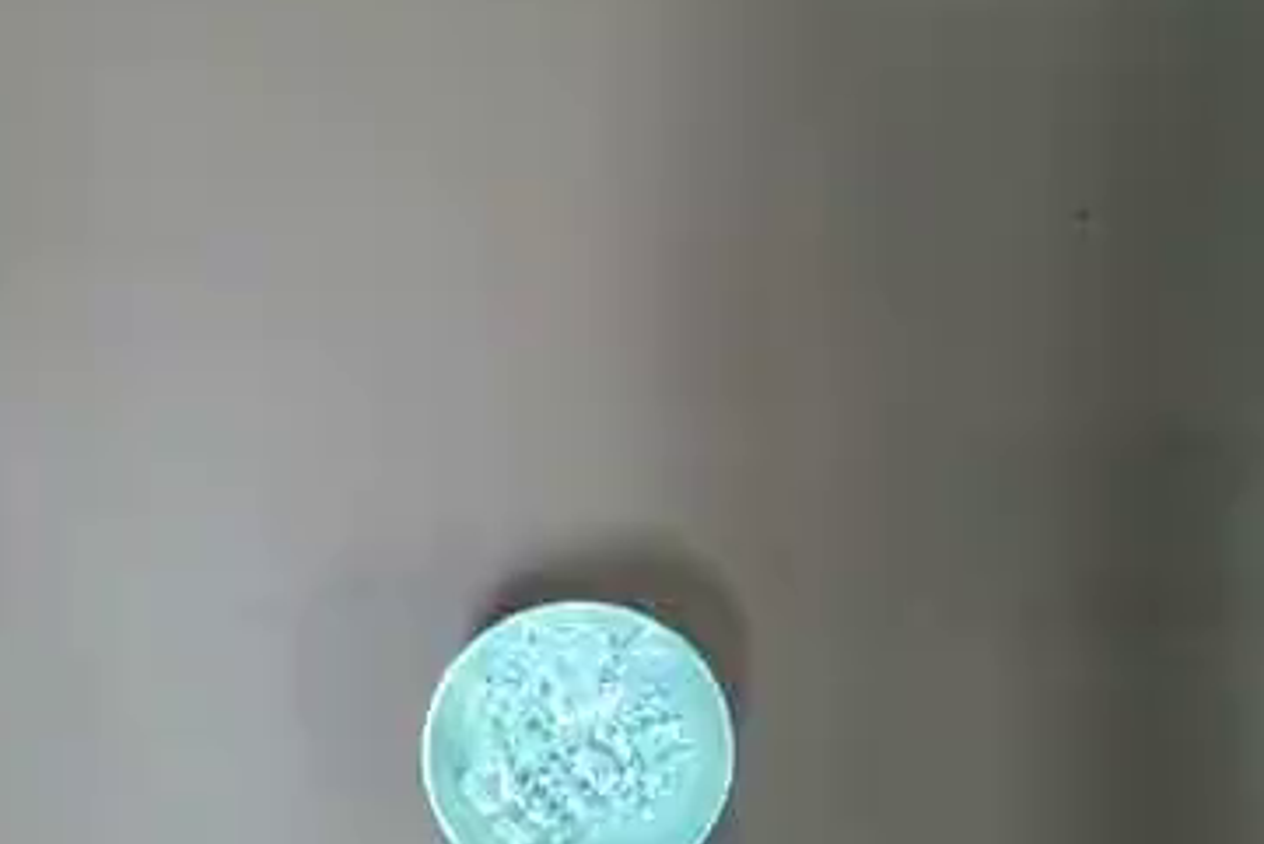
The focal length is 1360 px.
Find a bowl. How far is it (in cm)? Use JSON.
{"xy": [677, 824], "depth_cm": 61.2}
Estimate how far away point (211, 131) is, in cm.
61.6
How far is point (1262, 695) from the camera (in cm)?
64.2
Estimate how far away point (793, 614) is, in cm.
63.9
